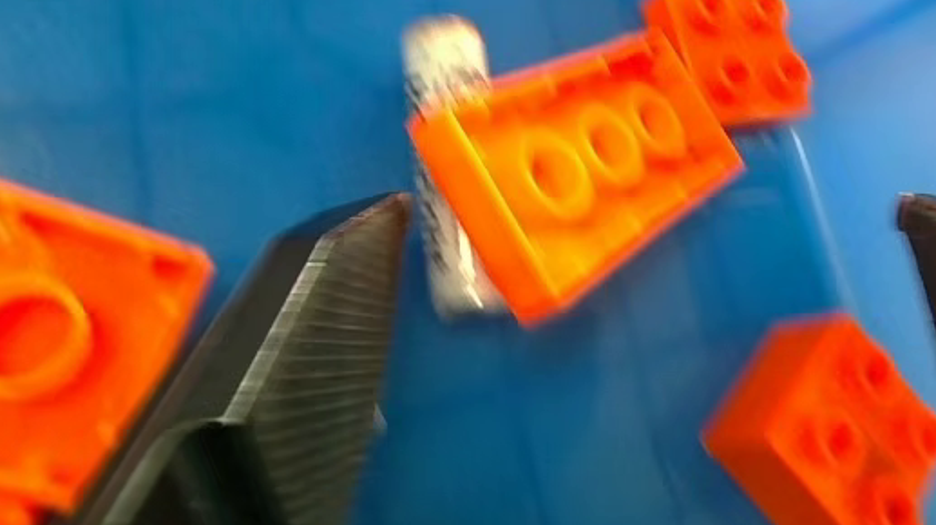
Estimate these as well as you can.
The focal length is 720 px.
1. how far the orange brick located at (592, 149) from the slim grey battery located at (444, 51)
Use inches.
1.1
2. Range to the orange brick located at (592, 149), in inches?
4.5
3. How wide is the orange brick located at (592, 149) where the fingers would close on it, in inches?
1.3
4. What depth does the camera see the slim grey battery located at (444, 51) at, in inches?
4.6
